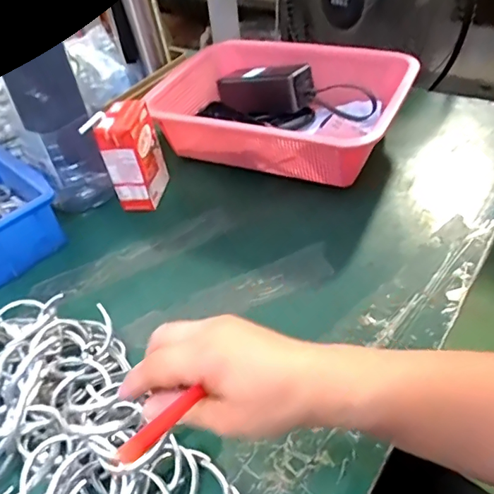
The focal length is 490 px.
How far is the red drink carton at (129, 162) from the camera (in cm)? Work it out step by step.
Edges: (98, 111), (155, 209)
True span ≈ 12.9 cm
Apparent span = sqrt((155 - 98)^2 + (209 - 111)^2) = 113 px
Depth = focal length * true span / apparent span = 490 * 12.9 / 113 = 55.9 cm
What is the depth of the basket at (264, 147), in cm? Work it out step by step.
Edges: (145, 94), (391, 121)
True span ≈ 30.8 cm
Apparent span = sqrt((391 - 145)^2 + (121 - 94)^2) = 247 px
Depth = focal length * true span / apparent span = 490 * 30.8 / 247 = 61.1 cm
